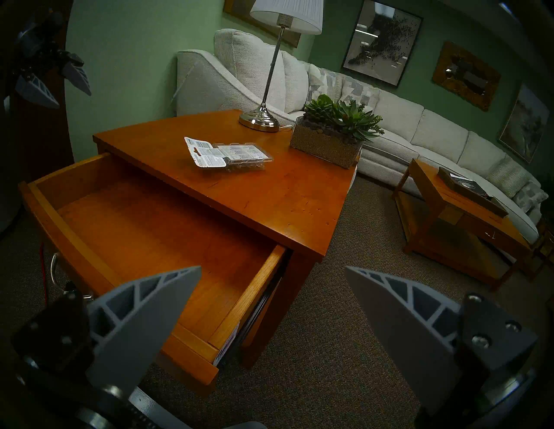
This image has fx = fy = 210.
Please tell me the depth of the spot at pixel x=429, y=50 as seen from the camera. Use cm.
207.5
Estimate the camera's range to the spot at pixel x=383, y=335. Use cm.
7.5
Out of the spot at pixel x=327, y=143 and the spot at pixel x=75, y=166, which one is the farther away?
spot at pixel x=327, y=143
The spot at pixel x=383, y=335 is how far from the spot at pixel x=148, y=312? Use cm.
8.7
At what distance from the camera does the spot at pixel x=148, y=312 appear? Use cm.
6.6
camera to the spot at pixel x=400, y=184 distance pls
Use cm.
196.0
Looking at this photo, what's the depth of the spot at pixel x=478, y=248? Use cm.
153.6
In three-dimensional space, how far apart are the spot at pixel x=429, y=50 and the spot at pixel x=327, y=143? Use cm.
295.4
